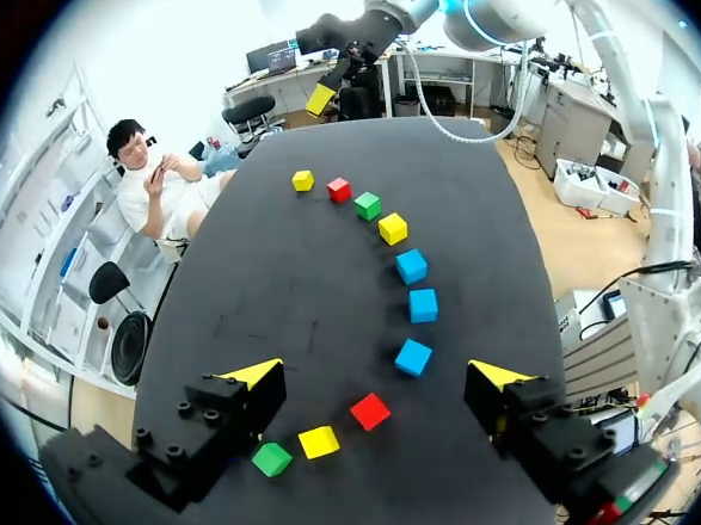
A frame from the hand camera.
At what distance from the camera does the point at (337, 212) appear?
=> 43.7 centimetres from the camera.
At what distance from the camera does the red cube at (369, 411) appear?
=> 22.3 centimetres from the camera.
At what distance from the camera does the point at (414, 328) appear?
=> 29.4 centimetres from the camera.
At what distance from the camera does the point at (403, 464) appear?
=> 20.3 centimetres from the camera.
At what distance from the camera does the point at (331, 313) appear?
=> 32.9 centimetres from the camera.
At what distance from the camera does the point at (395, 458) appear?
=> 20.9 centimetres from the camera.
